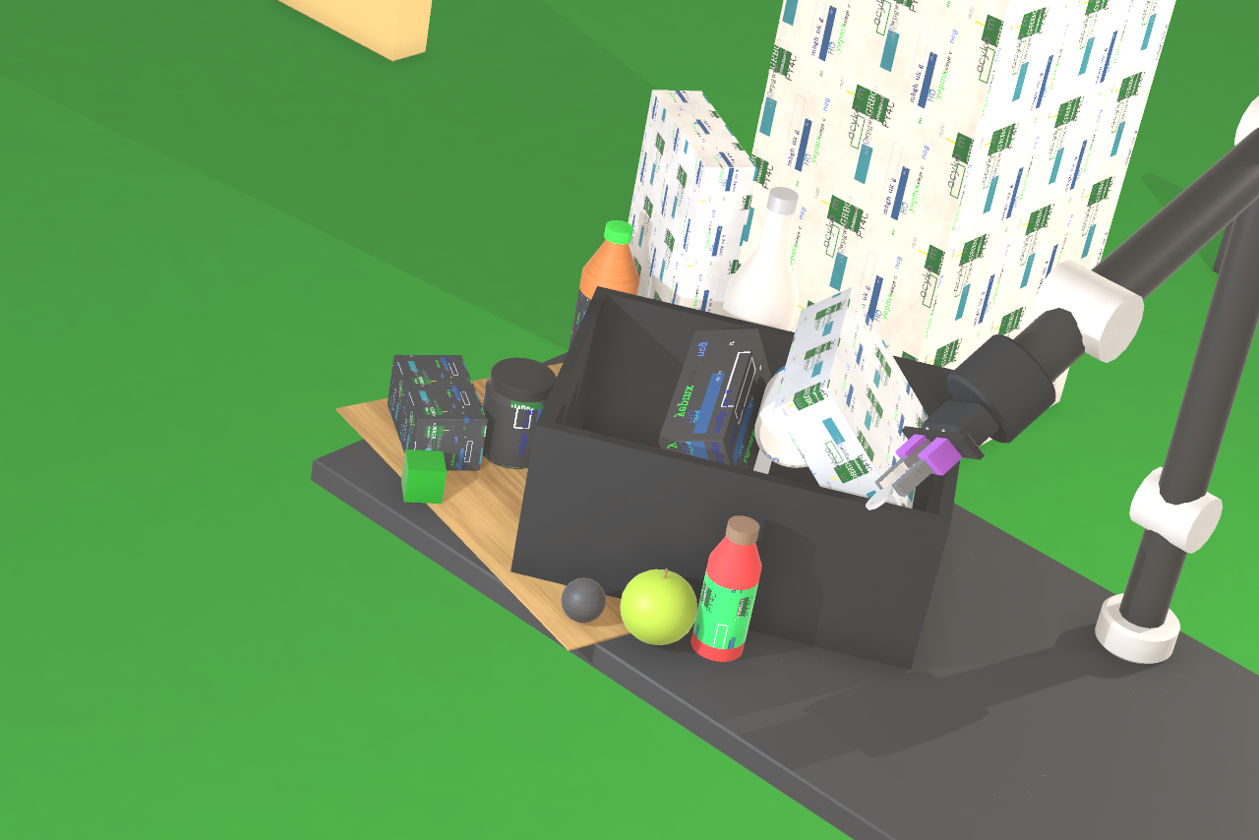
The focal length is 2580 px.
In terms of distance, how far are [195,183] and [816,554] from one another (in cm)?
277.1

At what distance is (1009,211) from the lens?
4.236 m

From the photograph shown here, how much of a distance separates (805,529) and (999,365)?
0.446 metres

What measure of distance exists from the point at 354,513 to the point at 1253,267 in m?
2.034

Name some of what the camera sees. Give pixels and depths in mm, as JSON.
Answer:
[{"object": "block", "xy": [423, 476], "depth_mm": 2580}, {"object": "jar", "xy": [514, 409], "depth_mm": 2635}]

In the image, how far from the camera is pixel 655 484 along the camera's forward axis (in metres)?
2.439

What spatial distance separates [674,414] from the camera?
8.332 ft

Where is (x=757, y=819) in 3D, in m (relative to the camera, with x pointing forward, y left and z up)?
(3.598, -0.179, -0.558)

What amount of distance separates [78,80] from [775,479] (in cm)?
319.8

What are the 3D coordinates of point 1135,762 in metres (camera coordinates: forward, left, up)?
(2.422, -0.476, -0.322)

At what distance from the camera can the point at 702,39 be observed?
19.625 feet

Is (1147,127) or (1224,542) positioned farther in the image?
(1147,127)

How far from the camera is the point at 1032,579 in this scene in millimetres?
2664

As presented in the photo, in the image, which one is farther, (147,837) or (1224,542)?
(1224,542)

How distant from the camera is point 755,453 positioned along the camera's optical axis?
2.594 meters

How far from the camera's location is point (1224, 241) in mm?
5321

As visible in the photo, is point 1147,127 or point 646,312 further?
point 1147,127

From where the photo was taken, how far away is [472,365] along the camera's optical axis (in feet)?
14.889
